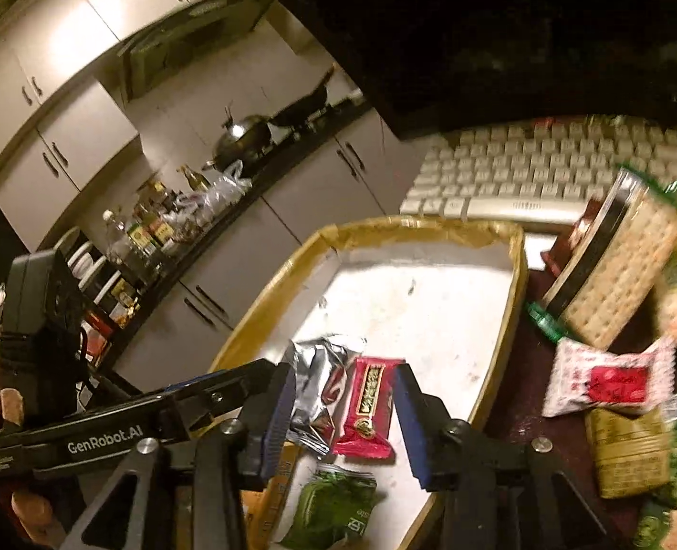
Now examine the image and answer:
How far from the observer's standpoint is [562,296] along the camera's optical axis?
0.12 m

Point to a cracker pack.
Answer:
(619, 277)

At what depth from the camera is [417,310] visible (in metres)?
0.22

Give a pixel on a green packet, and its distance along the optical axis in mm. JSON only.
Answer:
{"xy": [333, 506], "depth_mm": 120}

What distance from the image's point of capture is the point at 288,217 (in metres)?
0.96

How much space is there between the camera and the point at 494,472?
0.198ft

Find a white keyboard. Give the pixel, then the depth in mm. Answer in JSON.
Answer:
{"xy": [562, 172], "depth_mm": 180}

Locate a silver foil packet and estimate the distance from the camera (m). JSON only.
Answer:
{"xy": [311, 378], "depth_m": 0.198}

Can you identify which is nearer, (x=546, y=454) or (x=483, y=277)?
(x=546, y=454)

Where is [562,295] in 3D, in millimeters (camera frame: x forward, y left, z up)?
(124, -120, -8)

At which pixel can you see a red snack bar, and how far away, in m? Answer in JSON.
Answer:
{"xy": [371, 409], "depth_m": 0.161}

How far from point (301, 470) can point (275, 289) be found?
5.92 inches

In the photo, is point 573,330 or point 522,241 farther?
point 522,241

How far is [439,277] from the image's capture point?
223mm

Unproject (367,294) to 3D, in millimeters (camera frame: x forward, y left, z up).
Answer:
(258, -25, -17)

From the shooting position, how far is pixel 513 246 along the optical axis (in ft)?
0.54

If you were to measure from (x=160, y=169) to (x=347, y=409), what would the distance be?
4.265 feet

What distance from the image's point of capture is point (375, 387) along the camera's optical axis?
0.565 ft

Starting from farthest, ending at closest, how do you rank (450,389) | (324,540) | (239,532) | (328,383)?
1. (328,383)
2. (450,389)
3. (324,540)
4. (239,532)

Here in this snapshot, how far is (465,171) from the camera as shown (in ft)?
0.84

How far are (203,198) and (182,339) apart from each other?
45.3cm

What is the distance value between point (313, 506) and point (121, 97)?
1520 millimetres
